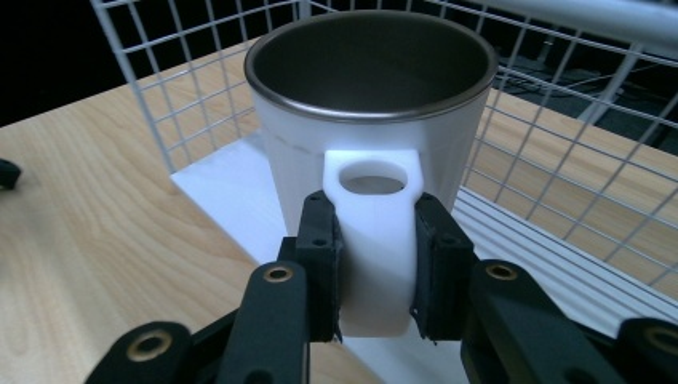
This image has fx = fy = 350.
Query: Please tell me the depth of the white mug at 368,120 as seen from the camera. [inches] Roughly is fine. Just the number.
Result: 4
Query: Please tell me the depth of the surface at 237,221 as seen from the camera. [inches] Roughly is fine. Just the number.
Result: 10
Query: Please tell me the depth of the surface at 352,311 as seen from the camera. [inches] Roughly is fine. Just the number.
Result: 3
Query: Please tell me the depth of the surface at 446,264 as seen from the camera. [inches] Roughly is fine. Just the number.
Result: 3
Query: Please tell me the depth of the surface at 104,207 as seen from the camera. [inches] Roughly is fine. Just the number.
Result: 11
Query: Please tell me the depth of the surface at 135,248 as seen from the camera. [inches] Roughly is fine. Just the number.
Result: 10
